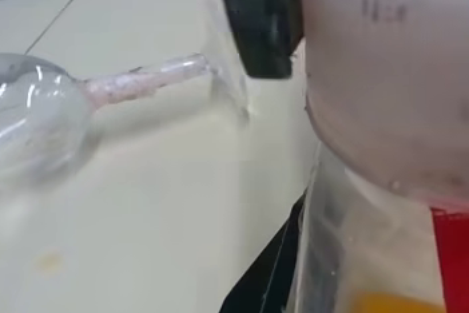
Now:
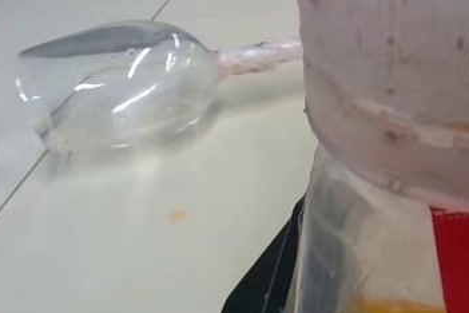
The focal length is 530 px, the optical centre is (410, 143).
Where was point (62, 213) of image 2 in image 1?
out of view
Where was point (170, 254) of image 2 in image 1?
[39, 302]
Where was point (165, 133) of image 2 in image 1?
[34, 171]
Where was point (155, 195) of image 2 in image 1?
[24, 240]
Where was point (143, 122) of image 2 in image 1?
[9, 162]
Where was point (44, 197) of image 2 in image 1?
out of view
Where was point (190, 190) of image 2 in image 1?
[64, 230]
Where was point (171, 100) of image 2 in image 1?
[40, 137]
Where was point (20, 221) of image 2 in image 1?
out of view
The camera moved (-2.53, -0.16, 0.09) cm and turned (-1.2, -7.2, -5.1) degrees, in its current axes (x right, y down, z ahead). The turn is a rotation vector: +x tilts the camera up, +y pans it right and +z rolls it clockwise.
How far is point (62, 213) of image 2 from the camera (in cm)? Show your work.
Match in image 1: out of view, so can't triangulate
Depth by eye ≈ 28.1 cm
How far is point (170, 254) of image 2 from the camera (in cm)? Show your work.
Match in image 1: (39, 302)
Lens distortion: too large to triangulate
Depth by eye ≈ 25.5 cm
